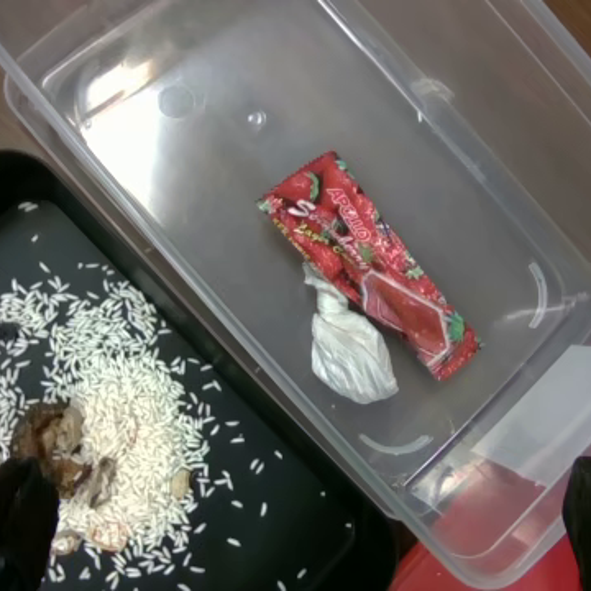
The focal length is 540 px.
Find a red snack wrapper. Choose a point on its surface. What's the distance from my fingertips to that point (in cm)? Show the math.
Where the fingertips would meet: pixel (306, 484), depth: about 9.5 cm
Red snack wrapper: pixel (319, 207), depth: about 28.1 cm
Forward = object depth - fingertip depth = 28.1 - 9.5 = 18.6 cm
Right of the fingertips: about 0.5 cm
Down from the fingertips: about -8.0 cm
Total distance = sqrt(forward^2 + right^2 + down^2) = sqrt(18.6^2 + 0.5^2 + (-8.0)^2) = 20.3 cm
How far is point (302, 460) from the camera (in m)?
0.28
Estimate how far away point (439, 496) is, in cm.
28.0
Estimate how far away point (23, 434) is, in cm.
24.2
